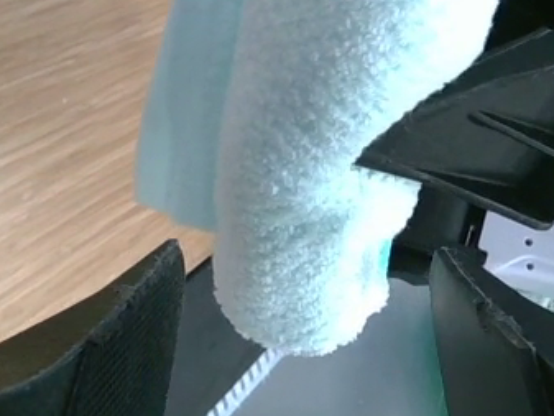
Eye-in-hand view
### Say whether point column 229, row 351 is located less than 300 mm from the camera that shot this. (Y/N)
N

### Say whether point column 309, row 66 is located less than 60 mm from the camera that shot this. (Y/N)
N

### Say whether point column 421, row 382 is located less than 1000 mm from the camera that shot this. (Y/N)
Y

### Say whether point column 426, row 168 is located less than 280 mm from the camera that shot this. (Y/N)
Y

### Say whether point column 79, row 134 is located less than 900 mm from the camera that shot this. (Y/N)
Y

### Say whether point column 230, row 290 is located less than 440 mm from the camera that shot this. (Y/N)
Y

